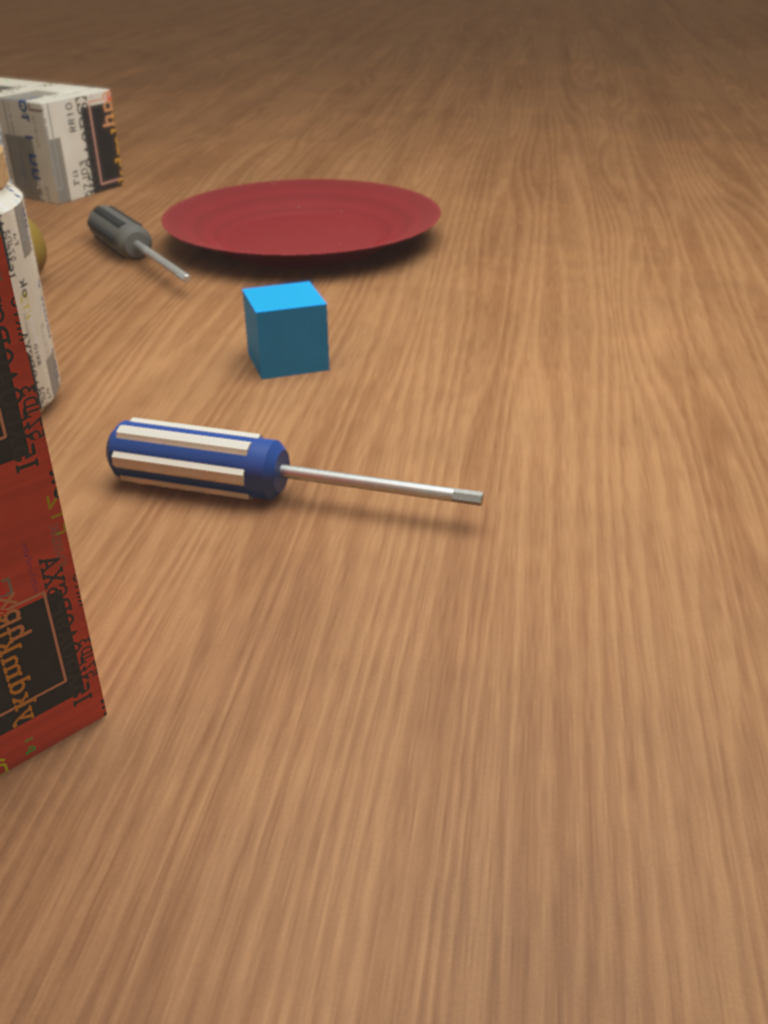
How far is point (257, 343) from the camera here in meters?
0.430

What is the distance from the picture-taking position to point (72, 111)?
0.683 m

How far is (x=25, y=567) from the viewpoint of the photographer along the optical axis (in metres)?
0.220

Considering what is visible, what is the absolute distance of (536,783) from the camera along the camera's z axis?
0.769 ft

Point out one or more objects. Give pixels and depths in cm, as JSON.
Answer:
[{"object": "block", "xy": [286, 330], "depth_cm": 42.7}, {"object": "plate", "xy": [301, 220], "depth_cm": 64.2}]

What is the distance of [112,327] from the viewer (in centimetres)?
49.2

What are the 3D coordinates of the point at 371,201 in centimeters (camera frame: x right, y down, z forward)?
(-0.8, -21.0, 65.1)

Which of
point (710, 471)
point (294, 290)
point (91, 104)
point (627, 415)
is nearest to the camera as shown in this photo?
point (710, 471)

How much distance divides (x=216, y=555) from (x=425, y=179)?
51.9cm

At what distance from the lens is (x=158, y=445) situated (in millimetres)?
343

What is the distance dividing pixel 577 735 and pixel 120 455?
0.626 feet

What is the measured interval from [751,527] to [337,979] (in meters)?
0.212

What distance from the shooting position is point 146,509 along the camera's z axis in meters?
0.343

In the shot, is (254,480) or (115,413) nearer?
(254,480)

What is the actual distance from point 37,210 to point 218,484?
0.442 meters

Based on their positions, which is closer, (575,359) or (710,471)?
(710,471)

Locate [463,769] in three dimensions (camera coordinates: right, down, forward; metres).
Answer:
(0.020, 0.064, 0.239)

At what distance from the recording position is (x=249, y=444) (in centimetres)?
33.6
